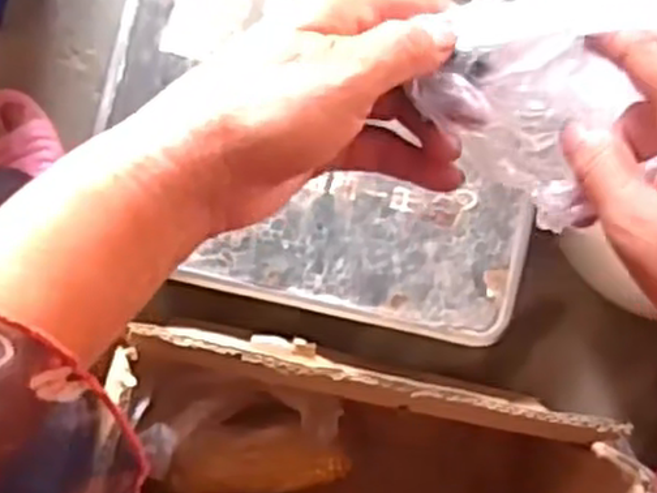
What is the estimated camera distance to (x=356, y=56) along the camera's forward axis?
28.7 cm

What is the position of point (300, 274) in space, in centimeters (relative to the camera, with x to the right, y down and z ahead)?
(-1.8, 2.0, 64.2)

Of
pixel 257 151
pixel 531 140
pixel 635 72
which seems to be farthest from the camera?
pixel 531 140

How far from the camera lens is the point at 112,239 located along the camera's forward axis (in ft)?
0.88

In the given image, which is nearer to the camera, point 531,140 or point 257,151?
point 257,151

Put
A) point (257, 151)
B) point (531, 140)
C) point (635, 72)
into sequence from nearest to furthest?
1. point (257, 151)
2. point (635, 72)
3. point (531, 140)

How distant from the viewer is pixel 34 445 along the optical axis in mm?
266

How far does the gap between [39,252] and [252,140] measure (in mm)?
67

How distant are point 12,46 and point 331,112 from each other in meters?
0.54

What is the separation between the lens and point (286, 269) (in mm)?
642

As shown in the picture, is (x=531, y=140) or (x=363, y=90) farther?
(x=531, y=140)

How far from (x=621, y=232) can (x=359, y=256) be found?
1.187 ft

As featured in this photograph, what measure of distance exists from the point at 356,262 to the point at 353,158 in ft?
0.97

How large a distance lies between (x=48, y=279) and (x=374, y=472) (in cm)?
55.3

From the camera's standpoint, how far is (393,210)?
2.125 feet

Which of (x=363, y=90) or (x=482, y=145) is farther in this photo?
(x=482, y=145)

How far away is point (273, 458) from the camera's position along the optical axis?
643 mm

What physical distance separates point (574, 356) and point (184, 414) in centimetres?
33.0

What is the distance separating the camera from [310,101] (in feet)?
0.91

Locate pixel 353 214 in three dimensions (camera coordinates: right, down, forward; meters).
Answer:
(0.020, -0.022, 0.647)

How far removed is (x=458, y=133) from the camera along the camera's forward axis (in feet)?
1.08

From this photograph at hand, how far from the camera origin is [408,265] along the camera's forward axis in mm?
645

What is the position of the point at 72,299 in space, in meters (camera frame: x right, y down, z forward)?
(-0.071, 0.015, 0.267)
